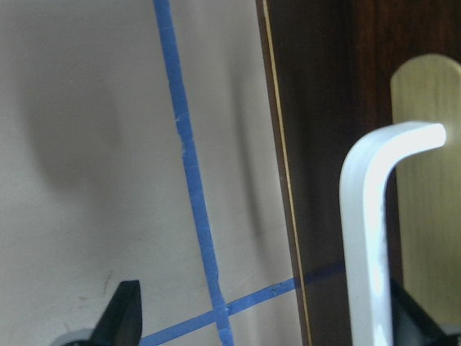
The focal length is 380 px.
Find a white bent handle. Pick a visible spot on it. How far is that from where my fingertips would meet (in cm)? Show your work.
Where the fingertips would meet: pixel (253, 287), depth ≈ 16.0 cm
White bent handle: pixel (370, 161), depth ≈ 13.2 cm
Forward = object depth - fingertip depth = 13.2 - 16.0 = -2.8 cm
Right of the fingertips ≈ 3.9 cm
Down from the fingertips ≈ -5.4 cm
Distance = √(forward² + right² + down²) = √((-2.8)² + 3.9² + (-5.4)²) = 7.2 cm
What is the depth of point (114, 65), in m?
0.231
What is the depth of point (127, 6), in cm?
22.9
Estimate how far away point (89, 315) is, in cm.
24.6
